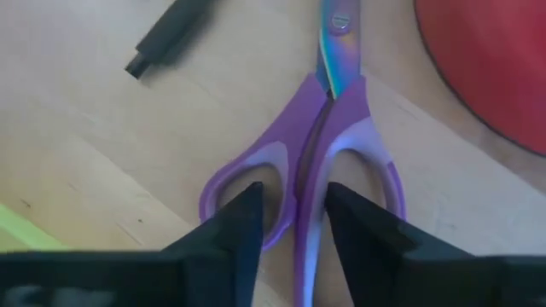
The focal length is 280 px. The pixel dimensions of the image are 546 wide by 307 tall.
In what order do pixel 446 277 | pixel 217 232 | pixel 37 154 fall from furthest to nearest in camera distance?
pixel 37 154, pixel 217 232, pixel 446 277

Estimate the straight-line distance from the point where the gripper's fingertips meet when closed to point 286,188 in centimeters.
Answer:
1.6

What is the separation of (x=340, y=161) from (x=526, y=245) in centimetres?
7.5

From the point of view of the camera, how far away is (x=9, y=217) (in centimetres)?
8.8

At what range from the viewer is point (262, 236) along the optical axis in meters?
0.10

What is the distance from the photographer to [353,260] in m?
0.08

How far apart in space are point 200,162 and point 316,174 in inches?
1.56

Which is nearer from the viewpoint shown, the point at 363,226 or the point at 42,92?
the point at 363,226

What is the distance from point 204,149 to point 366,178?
0.06m

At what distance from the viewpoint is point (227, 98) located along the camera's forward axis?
0.10m

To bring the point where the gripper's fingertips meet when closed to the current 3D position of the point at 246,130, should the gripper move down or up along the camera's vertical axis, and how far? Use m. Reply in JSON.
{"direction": "up", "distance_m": 0.027}

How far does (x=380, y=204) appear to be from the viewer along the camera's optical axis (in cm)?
9.9

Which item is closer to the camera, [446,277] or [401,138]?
[446,277]

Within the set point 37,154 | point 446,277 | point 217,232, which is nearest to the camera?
point 446,277

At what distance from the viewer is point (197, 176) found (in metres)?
0.09

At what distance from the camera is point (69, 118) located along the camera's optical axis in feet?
0.32

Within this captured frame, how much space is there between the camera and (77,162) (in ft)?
0.30

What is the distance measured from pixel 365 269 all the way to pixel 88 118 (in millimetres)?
105

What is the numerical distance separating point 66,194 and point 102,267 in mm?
72

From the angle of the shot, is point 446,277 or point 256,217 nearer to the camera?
point 446,277

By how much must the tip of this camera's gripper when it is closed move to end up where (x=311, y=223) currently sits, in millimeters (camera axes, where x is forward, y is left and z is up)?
(-17, -3, -5)

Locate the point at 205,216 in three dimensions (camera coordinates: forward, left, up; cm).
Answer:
(8.8, 2.1, -2.0)

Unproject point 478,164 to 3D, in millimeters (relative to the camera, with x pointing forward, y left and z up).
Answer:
(102, -77, -4)

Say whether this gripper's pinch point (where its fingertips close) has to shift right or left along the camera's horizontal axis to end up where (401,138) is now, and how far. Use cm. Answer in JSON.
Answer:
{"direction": "right", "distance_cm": 3.7}

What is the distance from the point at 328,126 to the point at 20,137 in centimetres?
10.7

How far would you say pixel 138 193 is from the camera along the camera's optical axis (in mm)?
90

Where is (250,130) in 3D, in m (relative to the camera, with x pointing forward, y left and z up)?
(0.098, 0.008, 0.008)
